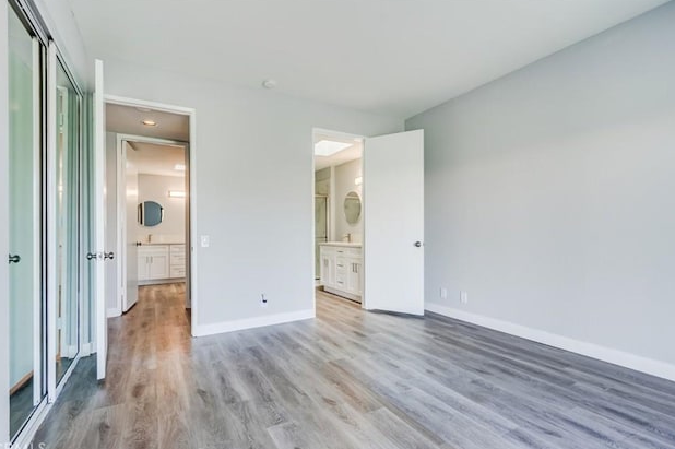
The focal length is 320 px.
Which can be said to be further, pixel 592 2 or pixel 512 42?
pixel 512 42

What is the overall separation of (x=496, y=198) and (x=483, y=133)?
2.48 feet

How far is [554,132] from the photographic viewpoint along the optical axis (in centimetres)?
299

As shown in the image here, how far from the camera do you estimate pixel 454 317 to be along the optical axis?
3915mm

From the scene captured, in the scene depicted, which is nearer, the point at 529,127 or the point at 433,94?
the point at 529,127

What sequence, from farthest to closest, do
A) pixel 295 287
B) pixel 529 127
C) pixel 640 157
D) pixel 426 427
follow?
pixel 295 287
pixel 529 127
pixel 640 157
pixel 426 427

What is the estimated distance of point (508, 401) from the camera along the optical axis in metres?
2.01

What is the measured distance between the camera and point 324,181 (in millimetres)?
7235

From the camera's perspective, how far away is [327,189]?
715 cm

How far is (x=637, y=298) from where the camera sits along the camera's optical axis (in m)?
2.47

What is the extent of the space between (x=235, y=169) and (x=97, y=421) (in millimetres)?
2424

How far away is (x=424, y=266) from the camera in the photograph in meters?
4.27

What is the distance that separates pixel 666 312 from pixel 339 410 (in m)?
2.44

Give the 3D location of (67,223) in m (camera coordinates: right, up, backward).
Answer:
(-2.12, 0.01, -2.53)

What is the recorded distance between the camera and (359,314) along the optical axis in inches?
163

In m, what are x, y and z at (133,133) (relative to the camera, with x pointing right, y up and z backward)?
(-2.71, 1.20, -4.29)

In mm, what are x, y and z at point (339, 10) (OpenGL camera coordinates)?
(11, 1550, -2350)

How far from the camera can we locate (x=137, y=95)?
3.06 m

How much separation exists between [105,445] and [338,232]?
535 centimetres

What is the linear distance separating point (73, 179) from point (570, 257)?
4.33 meters

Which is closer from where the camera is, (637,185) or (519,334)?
(637,185)

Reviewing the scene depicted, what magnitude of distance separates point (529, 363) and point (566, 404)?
2.08ft

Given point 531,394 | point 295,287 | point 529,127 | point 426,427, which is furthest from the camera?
point 295,287
